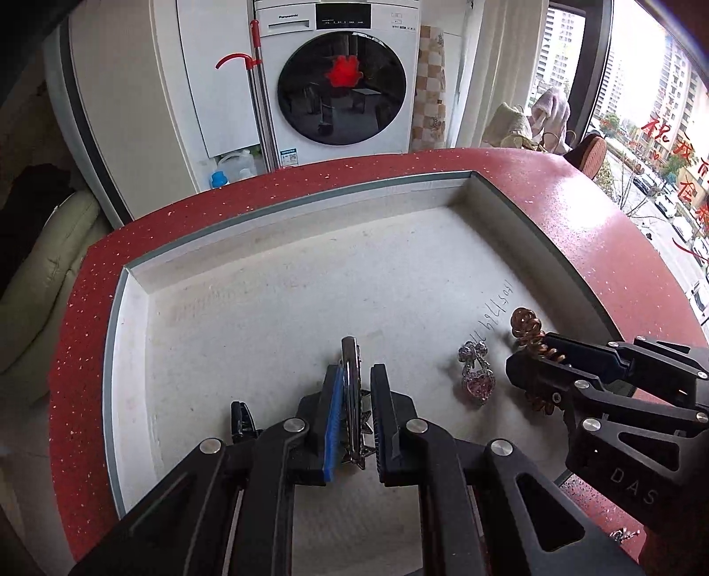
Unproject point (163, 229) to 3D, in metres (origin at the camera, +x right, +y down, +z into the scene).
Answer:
(-0.198, -0.075, 0.220)

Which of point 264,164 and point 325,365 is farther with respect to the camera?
point 264,164

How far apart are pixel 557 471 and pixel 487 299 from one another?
119 mm

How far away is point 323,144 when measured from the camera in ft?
3.156

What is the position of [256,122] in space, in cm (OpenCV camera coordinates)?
(-30.9, -55.2, 65.9)

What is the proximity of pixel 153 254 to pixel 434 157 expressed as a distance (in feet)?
1.004

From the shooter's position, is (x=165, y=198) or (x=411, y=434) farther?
(x=165, y=198)

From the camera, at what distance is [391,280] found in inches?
6.80

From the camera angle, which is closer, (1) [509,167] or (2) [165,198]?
(1) [509,167]

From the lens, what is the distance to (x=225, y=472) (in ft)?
0.197

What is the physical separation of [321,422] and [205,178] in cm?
99.8

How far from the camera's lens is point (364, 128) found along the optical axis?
95.2 cm

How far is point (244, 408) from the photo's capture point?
117 millimetres

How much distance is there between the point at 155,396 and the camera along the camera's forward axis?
126mm

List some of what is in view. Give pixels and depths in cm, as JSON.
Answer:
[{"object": "slim silver metal hair clip", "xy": [350, 359], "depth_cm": 12.8}]

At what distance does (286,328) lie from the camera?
15.4 cm

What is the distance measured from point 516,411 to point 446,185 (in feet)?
0.579

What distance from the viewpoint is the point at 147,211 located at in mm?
642
